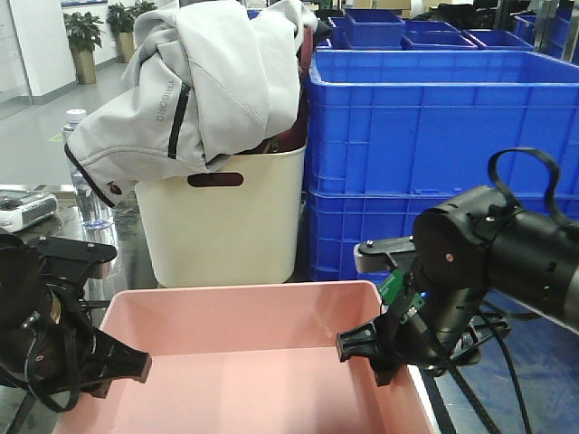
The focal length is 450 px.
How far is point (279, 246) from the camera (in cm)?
67.8
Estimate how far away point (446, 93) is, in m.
0.588
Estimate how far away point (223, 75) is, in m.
0.494
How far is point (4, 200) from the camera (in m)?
0.872
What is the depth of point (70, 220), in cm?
94.3
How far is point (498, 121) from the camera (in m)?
0.603
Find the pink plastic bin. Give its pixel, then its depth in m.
(225, 358), 0.583 m
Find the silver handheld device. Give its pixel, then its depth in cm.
(19, 209), 85.3 cm
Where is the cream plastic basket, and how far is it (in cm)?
(234, 222), 64.9 cm
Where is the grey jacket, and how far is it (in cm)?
(204, 82), 48.2 cm
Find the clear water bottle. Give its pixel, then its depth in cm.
(96, 221), 89.5 cm
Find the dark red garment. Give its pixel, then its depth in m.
(294, 140), 0.638 m
